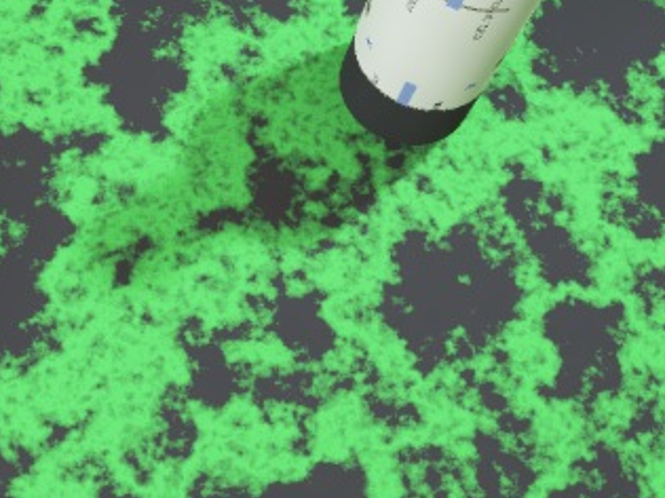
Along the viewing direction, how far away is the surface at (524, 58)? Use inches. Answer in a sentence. Measured from the camera, the surface at (524, 58) is 29.0 inches away.
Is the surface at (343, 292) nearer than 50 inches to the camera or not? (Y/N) Y
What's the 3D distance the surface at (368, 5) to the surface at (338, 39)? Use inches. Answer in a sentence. The straight-line distance between the surface at (368, 5) and the surface at (338, 39) is 3.0 inches.
